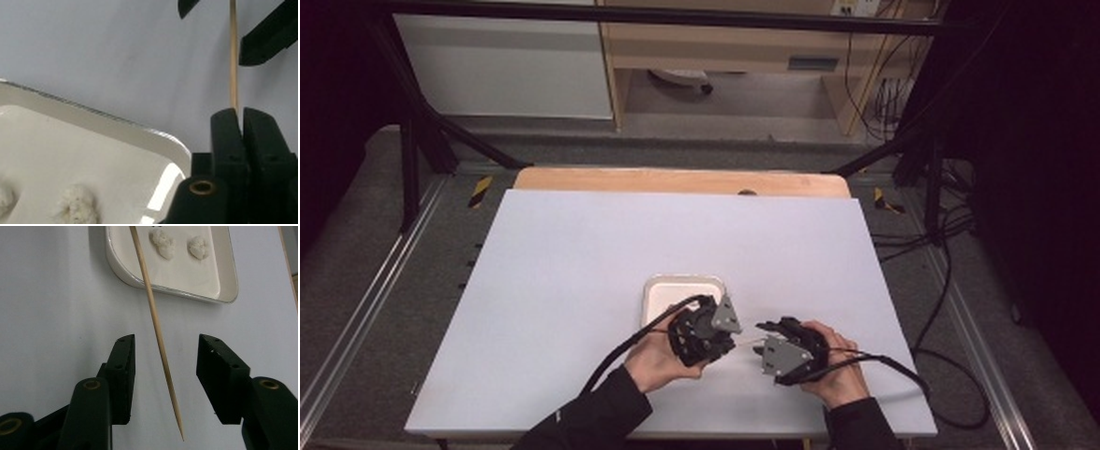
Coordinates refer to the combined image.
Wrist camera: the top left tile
How long would a straight line from the surface at (245, 79) to the surface at (39, 40) be, in inches? Answer: around 5.2 inches
How long would a straight line from the surface at (119, 65) to the surface at (65, 12) be, in inches? Answer: around 2.2 inches
How long would a straight line from the surface at (2, 105) to the surface at (40, 76) be, in inches? Answer: around 1.1 inches
between the surface at (245, 79) and the surface at (39, 40) which is further from camera Answer: the surface at (39, 40)
What depth would a depth sensor at the camera report for the surface at (65, 12), in inches? Answer: around 8.8 inches
